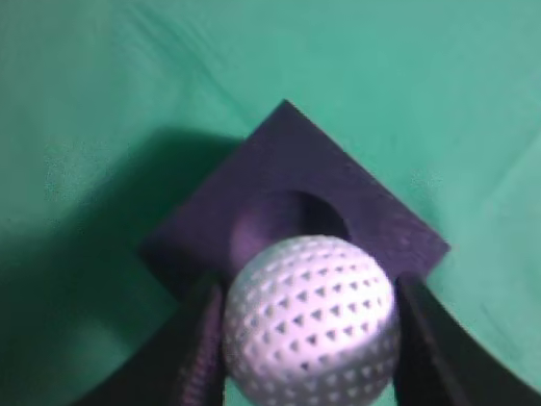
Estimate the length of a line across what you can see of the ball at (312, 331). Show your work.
Physical size ≈ 3.4 cm
Edges: (224, 331), (398, 331)
Size in pixels = 398 - 224 = 174 px
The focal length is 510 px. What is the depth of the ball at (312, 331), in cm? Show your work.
Distance from the camera = focal length * physical size / size in pixels = 510 * 3.4 / 174 = 10.0 cm
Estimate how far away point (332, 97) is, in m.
0.286
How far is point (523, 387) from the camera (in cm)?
7.5
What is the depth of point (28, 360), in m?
0.261
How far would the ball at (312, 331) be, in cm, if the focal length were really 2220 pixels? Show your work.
Distance from the camera = focal length * physical size / size in pixels = 2220 * 3.4 / 174 = 43.4 cm
